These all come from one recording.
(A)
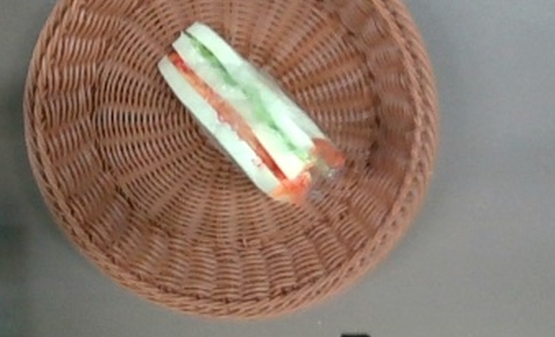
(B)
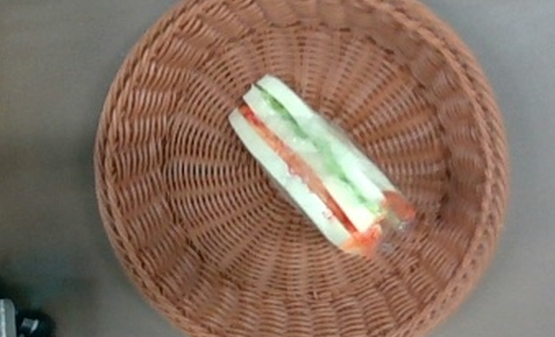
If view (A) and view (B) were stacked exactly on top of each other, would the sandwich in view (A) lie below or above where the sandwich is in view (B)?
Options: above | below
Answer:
above
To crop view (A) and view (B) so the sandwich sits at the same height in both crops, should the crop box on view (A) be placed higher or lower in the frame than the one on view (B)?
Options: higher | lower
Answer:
higher
